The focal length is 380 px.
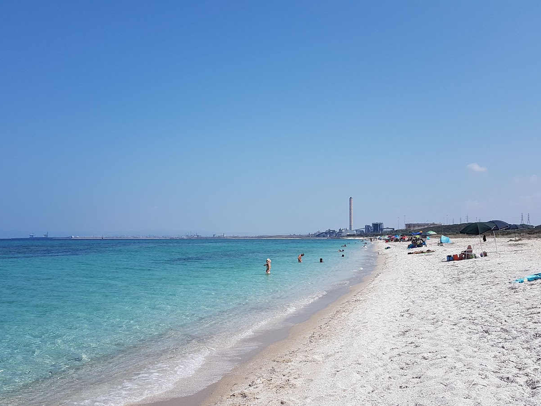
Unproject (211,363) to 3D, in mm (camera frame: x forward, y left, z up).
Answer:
(7697, 1204, -3254)

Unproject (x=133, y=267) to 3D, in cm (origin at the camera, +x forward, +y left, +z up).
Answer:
(3313, 1199, -570)

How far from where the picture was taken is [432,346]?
625 centimetres

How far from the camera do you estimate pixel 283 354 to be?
25.2 feet

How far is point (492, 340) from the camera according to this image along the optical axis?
622cm

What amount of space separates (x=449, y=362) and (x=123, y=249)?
3184 inches

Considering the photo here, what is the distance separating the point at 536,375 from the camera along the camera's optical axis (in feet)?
15.3

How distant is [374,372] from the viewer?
18.1 ft

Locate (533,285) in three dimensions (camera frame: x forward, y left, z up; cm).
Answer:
(1046, -710, -225)

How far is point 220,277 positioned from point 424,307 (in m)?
16.3

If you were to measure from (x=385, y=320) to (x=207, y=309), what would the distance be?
6869 millimetres

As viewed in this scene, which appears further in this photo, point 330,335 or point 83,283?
point 83,283

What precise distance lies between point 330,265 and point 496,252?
12.9 m

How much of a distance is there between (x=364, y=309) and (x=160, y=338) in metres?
5.70

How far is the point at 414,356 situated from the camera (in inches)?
232

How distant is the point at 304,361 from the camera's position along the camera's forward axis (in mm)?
6777

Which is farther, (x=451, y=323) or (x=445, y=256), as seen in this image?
(x=445, y=256)

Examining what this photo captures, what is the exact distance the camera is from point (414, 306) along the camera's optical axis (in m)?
10.1

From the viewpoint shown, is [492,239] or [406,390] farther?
[492,239]

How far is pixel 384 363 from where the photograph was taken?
583 centimetres

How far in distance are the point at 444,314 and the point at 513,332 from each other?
6.88 feet

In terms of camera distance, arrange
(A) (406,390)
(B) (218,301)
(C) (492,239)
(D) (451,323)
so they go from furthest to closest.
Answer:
(C) (492,239), (B) (218,301), (D) (451,323), (A) (406,390)

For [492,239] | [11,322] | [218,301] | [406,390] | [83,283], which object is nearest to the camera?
[406,390]
